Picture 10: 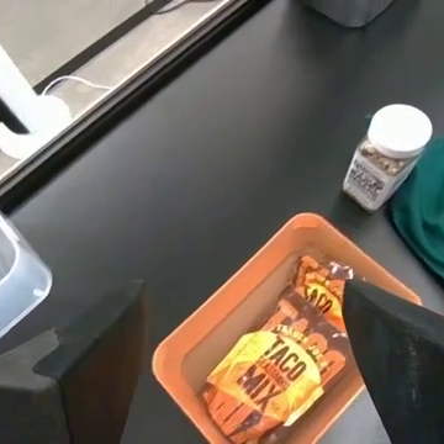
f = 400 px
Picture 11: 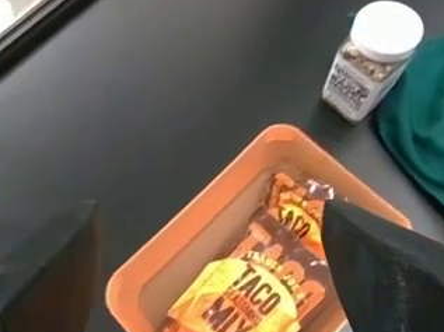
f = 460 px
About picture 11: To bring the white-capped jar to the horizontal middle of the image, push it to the left.
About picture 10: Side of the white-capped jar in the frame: right.
